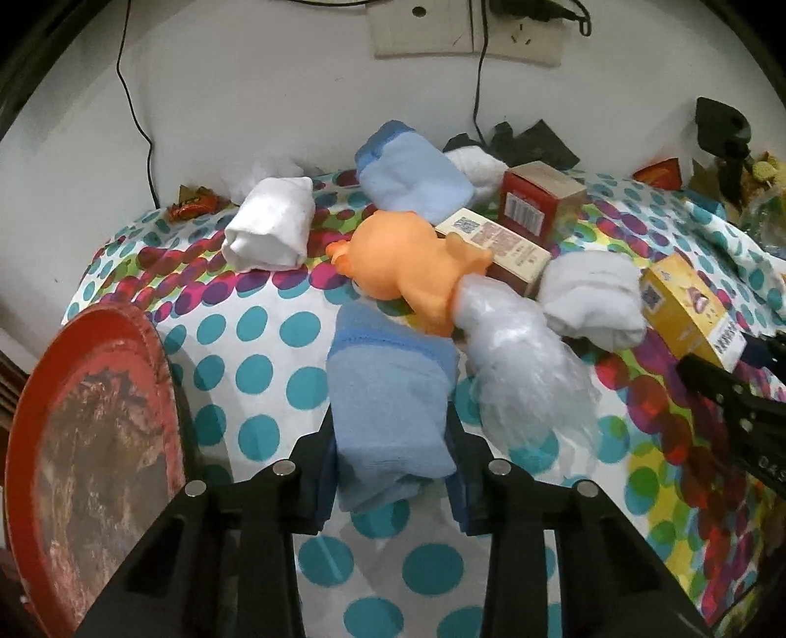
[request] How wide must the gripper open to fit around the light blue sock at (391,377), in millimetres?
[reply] 39 millimetres
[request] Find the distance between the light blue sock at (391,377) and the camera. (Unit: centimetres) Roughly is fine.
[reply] 10 centimetres
